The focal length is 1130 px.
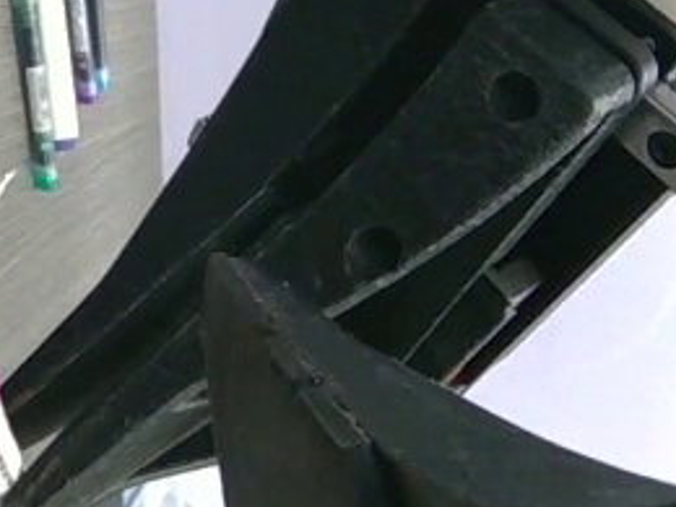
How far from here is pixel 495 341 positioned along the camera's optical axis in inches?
8.89

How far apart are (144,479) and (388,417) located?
0.419 ft

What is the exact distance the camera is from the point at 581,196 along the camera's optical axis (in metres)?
0.21

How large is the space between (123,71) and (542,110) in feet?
1.63

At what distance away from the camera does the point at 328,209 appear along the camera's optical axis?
0.610 ft

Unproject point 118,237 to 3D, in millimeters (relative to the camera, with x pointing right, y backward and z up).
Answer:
(-124, -634, 8)

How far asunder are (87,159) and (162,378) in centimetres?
40.1

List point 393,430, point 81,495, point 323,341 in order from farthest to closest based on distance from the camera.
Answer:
1. point 81,495
2. point 323,341
3. point 393,430

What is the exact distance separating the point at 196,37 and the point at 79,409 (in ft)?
1.89

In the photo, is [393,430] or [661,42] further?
[661,42]

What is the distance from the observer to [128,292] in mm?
192

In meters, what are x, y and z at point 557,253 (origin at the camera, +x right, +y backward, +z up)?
(0.036, -0.213, 0.001)

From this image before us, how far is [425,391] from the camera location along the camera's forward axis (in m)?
0.10

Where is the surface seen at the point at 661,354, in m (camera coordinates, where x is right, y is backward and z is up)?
(0.193, -0.783, -0.060)

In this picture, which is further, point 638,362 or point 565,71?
point 638,362

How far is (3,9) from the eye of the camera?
0.45 meters

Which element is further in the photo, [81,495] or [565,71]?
[81,495]

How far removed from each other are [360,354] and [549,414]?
704 millimetres

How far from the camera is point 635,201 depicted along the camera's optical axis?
7.87 inches

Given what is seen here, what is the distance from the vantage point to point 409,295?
20.8 cm

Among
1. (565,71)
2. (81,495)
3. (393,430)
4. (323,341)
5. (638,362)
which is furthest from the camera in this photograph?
(638,362)

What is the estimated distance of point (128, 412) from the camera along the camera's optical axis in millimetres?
189

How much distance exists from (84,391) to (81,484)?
0.02m
